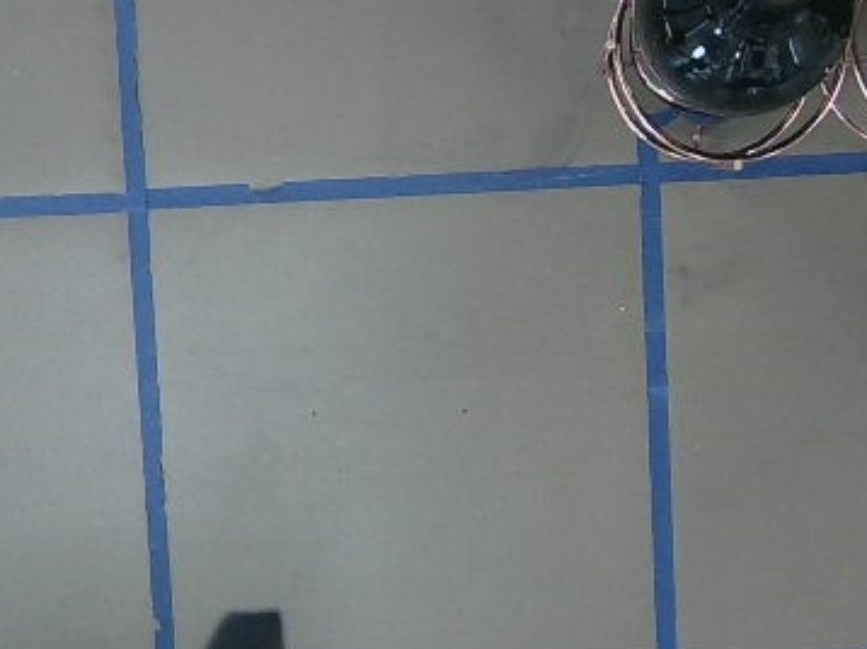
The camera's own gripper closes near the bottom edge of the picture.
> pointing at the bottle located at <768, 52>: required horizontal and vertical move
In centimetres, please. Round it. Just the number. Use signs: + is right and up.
+6, +9
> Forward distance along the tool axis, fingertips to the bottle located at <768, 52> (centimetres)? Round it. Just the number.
19
